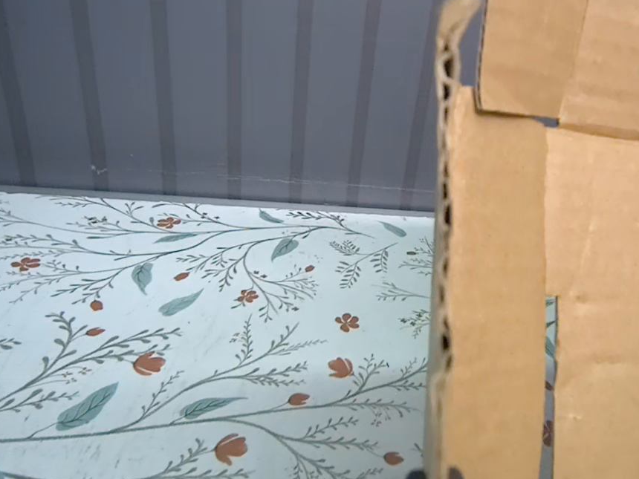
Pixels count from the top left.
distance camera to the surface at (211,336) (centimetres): 33.1
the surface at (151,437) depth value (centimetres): 27.3
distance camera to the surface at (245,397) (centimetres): 29.3
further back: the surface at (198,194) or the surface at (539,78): surface at (198,194)
